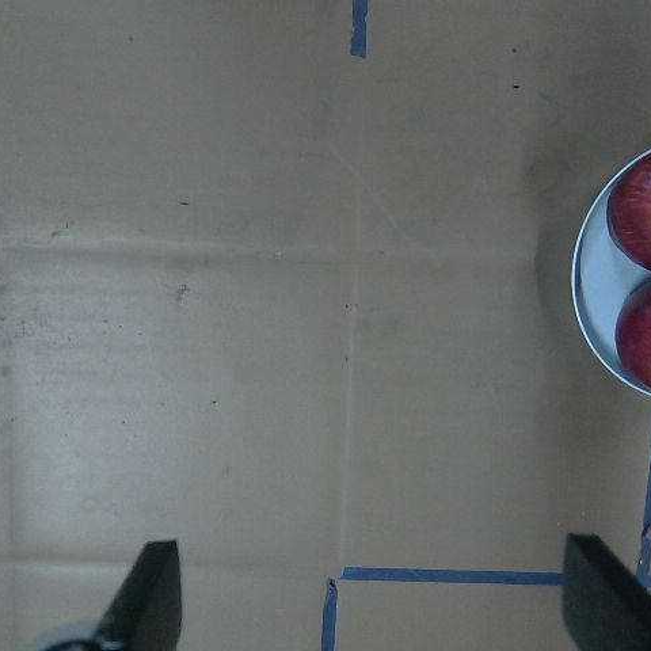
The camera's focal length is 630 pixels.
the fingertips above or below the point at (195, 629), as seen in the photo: above
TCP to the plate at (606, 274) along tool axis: 28.4 cm
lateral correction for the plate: right: 18.2 cm
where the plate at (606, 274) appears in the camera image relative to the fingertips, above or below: above
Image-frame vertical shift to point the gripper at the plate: up
